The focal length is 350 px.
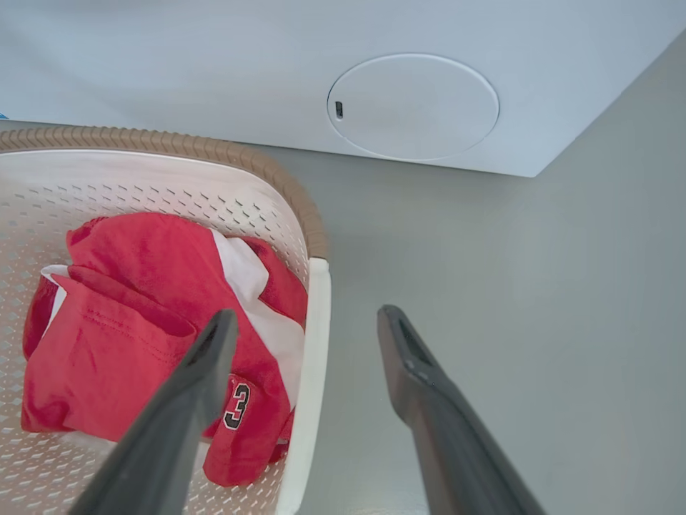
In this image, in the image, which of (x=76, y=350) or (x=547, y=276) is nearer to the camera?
(x=76, y=350)

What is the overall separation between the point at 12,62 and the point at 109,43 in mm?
119

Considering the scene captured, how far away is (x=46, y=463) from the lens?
0.233 meters

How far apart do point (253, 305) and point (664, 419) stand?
31.1cm

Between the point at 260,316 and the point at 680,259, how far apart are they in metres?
0.330

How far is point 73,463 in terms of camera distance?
0.241m

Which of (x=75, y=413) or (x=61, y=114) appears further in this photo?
(x=61, y=114)

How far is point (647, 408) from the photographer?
276mm

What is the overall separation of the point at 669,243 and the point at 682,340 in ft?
0.249

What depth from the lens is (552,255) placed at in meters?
0.304

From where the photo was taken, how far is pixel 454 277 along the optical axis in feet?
1.002

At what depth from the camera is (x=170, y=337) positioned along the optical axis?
0.689 ft

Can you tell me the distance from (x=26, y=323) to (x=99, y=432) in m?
0.125

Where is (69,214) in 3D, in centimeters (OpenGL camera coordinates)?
(-20.9, 3.3, -24.2)

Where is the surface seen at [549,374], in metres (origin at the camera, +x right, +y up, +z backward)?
(0.157, -0.090, -0.285)

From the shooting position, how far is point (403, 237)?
1.025ft

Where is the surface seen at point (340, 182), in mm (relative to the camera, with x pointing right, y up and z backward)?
(-3, 68, -324)

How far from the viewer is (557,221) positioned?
0.310 m

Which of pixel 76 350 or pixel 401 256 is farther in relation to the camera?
pixel 401 256

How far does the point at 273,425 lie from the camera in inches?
8.86

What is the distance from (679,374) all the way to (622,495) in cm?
9.9
